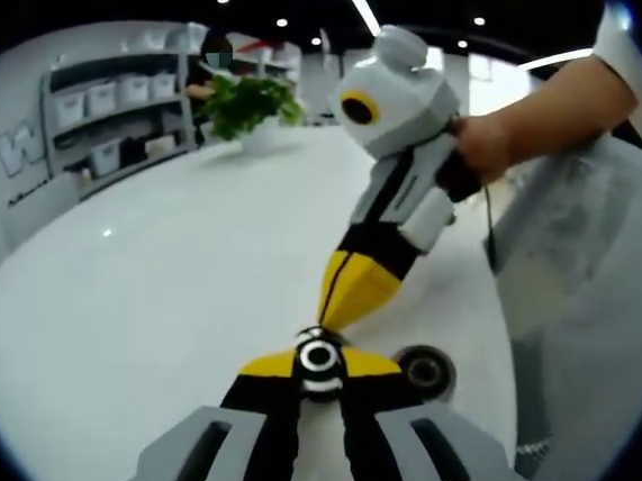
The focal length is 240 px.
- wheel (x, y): (319, 359)
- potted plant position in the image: (246, 101)
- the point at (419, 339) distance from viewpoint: 5.8 inches
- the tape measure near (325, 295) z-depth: can't see any tape measure
